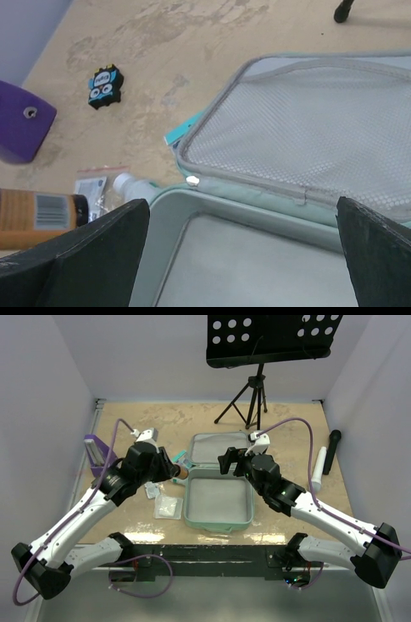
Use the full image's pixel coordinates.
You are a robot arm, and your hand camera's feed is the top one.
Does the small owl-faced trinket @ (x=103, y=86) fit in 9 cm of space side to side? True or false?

True.

